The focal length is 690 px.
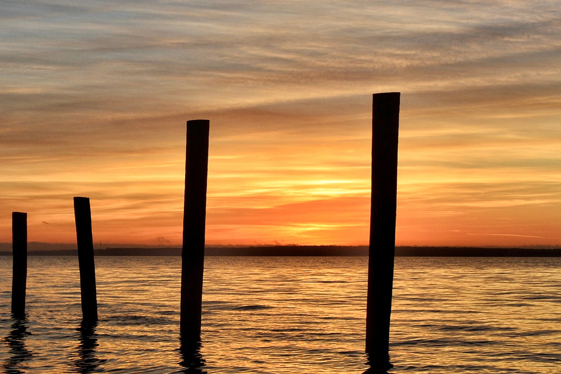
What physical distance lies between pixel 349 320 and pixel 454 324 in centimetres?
280

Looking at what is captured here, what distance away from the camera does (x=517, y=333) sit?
16.0 meters

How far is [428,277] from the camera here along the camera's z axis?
173ft

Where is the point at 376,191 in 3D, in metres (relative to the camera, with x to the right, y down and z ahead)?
(1.41, 0.08, 10.31)

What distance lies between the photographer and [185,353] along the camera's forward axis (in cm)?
1254

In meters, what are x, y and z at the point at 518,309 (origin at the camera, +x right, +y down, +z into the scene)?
(7.47, 3.89, 22.19)

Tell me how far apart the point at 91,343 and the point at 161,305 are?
9874mm

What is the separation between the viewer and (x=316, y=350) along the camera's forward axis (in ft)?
44.0

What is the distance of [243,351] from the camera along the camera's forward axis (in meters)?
13.2

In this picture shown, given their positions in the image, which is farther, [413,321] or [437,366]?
[413,321]

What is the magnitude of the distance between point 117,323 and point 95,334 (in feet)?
7.91

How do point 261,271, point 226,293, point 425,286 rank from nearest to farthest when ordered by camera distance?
point 226,293 → point 425,286 → point 261,271

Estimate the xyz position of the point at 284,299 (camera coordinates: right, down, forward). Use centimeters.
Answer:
(17, 457, 2784)

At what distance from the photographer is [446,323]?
18.2 m

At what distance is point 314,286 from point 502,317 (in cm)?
2002

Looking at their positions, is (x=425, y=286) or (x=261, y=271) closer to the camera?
(x=425, y=286)

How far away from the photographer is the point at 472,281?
44.4 m

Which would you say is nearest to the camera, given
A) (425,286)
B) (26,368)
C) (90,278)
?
(26,368)

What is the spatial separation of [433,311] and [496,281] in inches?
979

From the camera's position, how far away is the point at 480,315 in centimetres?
2034

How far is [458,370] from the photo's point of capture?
37.0 ft

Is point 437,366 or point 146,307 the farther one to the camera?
point 146,307

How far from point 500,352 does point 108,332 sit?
8.63 m
